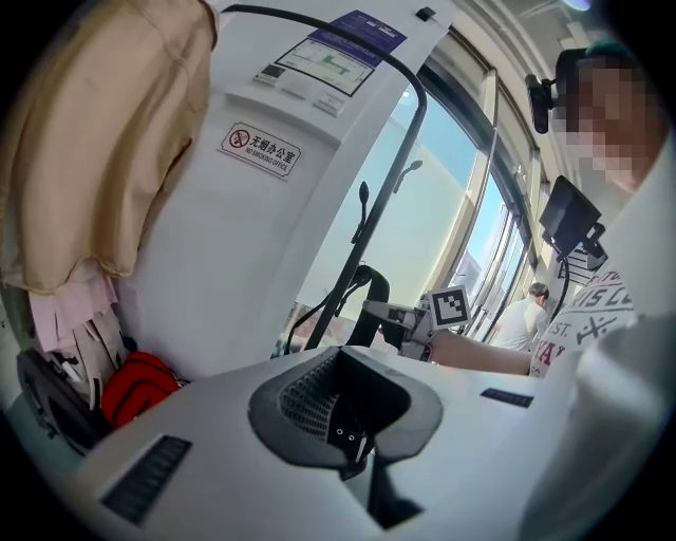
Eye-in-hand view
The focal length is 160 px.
[request] For this image, determine the depth of the white pillar at (264, 243).
[reply] 18.4 in
[request] Estimate depth: point (207, 315).
[reply] 18.2 in
[request] is point (353, 320) nearer to camera compared to point (208, 187)
Write 1 for yes and 0 for no.
[reply] 0
[request] Say whether point (453, 198) is located less than 30 in from the camera that shot this. Write 1 for yes and 0 for no.
[reply] 0
[request] Which is nearer to the camera, would you say: point (232, 198) or point (416, 283)?
[reply] point (232, 198)
[request] How far does point (297, 203) lie from the point of view of this shot?
[reply] 18.3 in
